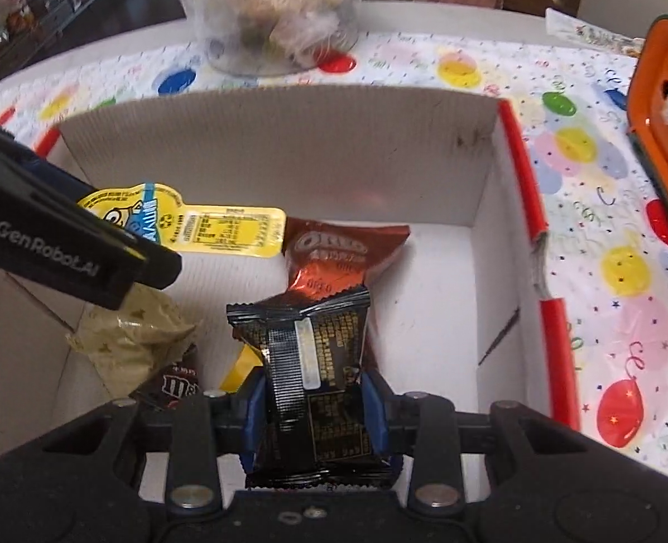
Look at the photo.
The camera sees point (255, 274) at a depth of 0.27 m.
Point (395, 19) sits 0.46 m from the camera.
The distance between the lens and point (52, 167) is 0.17 m.
